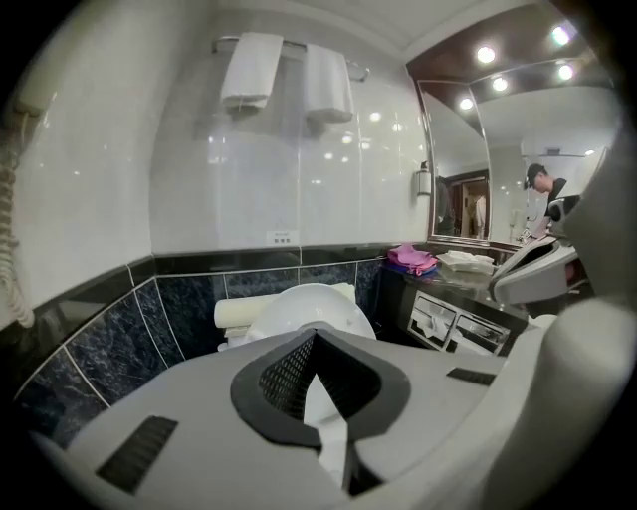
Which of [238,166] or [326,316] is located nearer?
[326,316]

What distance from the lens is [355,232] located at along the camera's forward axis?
0.540m

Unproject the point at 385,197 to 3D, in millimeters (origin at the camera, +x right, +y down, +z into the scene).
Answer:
(283, -229, 564)

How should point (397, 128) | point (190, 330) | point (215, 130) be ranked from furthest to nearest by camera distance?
1. point (397, 128)
2. point (190, 330)
3. point (215, 130)

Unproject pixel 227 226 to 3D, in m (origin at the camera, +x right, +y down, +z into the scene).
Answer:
(-0.251, -0.075, 0.384)

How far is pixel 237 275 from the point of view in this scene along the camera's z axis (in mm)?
418

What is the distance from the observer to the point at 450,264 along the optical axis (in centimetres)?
51.5

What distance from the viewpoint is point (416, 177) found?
23.44 inches

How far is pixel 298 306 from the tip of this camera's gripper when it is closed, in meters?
0.205

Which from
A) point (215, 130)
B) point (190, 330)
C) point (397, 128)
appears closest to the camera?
point (215, 130)

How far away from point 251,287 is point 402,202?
0.699m

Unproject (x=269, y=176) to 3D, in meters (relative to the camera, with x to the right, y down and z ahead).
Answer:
(-0.137, -0.222, 0.398)

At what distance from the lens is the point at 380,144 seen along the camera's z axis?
51.0 cm

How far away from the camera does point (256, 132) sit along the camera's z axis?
35.4 cm

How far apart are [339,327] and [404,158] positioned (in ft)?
2.445

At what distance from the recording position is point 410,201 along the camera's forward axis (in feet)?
2.044

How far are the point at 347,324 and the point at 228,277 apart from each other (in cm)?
35.8

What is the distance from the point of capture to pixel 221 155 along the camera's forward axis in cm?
33.6

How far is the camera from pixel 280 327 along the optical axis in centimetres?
28.5

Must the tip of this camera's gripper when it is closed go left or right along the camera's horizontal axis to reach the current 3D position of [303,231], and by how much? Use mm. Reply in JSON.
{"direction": "left", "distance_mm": 50}

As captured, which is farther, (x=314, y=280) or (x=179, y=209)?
(x=314, y=280)

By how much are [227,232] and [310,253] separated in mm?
259

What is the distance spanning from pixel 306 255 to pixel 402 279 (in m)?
0.371

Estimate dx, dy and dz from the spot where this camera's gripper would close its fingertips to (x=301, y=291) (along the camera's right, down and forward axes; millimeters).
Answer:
(-40, 25, 191)

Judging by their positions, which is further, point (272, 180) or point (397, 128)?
point (397, 128)

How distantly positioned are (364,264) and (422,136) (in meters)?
0.787

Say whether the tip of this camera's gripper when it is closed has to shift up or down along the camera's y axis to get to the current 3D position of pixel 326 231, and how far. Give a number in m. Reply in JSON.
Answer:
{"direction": "up", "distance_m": 0.126}
